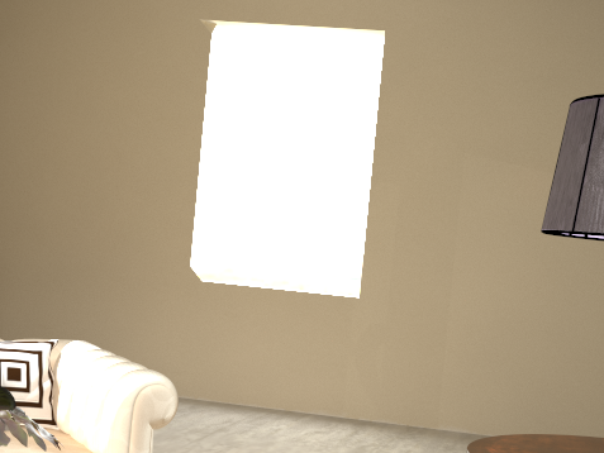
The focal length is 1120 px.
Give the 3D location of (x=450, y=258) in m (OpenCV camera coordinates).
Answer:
(0.73, 0.16, 5.50)

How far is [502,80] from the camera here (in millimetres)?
5473

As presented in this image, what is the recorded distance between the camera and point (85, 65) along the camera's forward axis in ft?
19.5

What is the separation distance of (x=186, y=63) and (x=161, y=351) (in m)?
1.48

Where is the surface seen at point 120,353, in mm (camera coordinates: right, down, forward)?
(-940, 663, 5845)

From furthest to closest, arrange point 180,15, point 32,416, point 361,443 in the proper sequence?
point 180,15 → point 361,443 → point 32,416

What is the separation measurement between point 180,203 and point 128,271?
450 mm

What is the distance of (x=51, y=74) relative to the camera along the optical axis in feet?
19.6

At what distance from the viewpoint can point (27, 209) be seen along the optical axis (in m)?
5.98

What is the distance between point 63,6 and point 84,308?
1.58 meters

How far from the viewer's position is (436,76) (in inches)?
218

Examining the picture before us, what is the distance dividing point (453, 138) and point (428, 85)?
293mm

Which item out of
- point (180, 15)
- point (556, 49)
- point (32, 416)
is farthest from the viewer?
point (180, 15)

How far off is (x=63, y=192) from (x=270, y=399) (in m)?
1.54

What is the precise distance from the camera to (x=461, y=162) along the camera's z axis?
5.50 m

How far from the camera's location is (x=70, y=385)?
2.76 metres

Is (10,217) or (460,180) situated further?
(10,217)

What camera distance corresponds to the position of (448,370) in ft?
18.0

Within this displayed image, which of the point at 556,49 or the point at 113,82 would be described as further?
the point at 113,82

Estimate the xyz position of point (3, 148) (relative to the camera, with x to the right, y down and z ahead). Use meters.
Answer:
(-1.58, -0.41, 6.02)

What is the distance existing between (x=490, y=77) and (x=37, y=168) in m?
2.40

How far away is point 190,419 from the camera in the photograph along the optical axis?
16.9ft

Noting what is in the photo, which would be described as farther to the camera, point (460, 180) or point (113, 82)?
point (113, 82)
